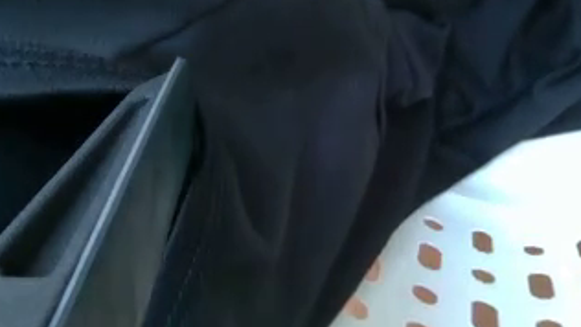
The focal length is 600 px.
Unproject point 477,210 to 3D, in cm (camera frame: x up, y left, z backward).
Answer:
(-2.9, -11.3, -35.1)

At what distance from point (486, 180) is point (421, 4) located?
0.386ft

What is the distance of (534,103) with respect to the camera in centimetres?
35.4

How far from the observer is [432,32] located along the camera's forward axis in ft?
1.103

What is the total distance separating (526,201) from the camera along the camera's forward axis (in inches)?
13.62

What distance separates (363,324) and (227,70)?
14.0cm

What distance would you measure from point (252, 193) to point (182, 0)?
0.056 m

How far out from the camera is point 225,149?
16.0cm

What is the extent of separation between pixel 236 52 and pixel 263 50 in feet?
0.048

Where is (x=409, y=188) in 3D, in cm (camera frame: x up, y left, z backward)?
(-1.3, -6.3, -31.1)

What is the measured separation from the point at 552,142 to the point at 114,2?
1.010ft

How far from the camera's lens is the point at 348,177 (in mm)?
212

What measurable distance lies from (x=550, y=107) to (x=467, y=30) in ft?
0.230

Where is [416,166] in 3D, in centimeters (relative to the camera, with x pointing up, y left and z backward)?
(-0.2, -6.9, -32.2)

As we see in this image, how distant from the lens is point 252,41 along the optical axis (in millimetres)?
184

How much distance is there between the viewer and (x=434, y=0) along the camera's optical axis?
1.094ft

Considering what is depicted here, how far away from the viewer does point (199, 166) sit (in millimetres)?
155

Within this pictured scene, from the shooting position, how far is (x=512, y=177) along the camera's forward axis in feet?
1.177
